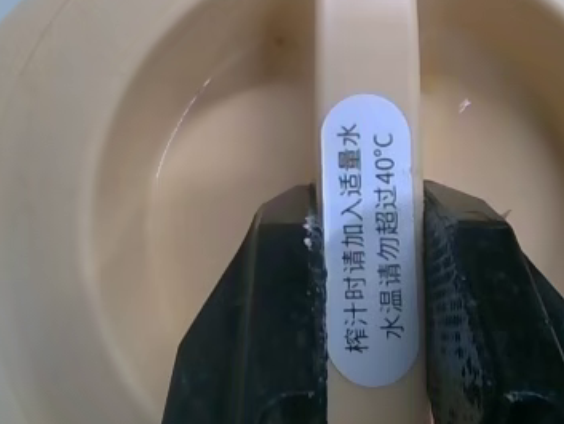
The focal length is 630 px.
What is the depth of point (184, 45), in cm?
11.1
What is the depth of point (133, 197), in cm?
11.1
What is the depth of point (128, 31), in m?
0.106
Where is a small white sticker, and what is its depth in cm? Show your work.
Position in the image: (366, 136)
Opposite edges: (364, 94), (375, 385)
Apparent size = sqrt((375 - 364)^2 + (385 - 94)^2) = 291 px
Actual size: about 4.2 cm
Distance from the camera = focal length * actual size / apparent size = 630 * 4.2 / 291 = 9.1 cm
